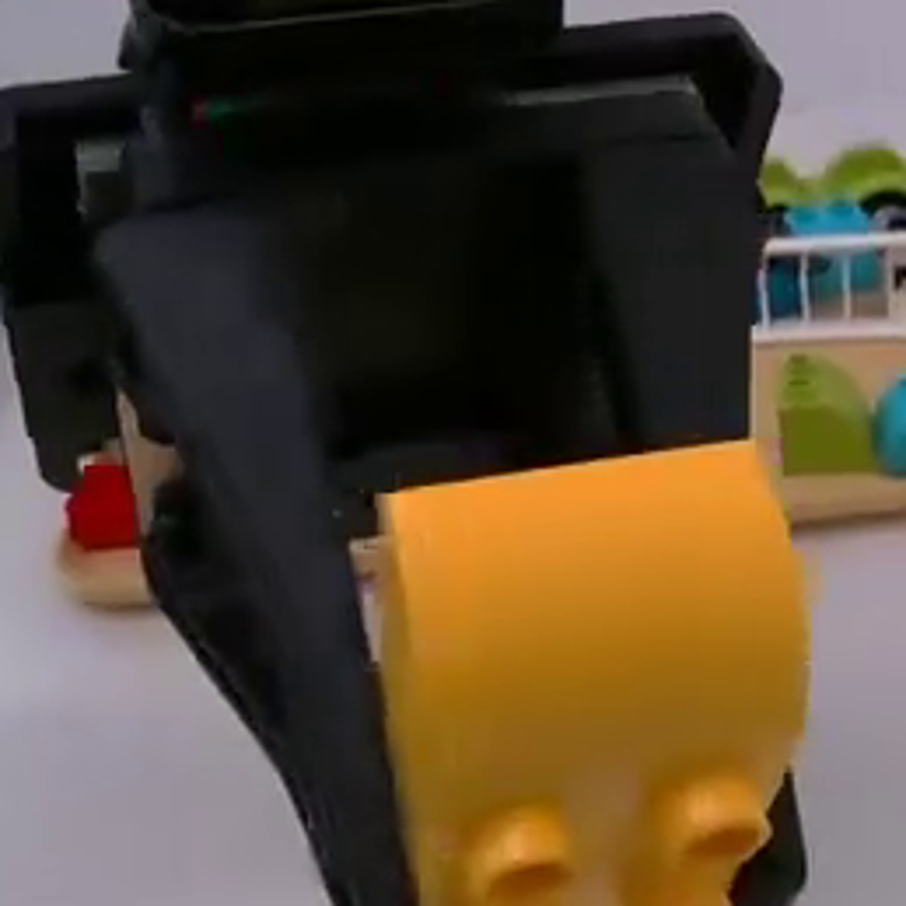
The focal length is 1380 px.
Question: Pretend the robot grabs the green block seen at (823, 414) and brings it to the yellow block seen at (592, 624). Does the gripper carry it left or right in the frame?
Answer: Left

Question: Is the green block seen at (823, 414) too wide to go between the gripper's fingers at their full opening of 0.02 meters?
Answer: Yes

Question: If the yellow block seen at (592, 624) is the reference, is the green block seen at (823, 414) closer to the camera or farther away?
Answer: Farther

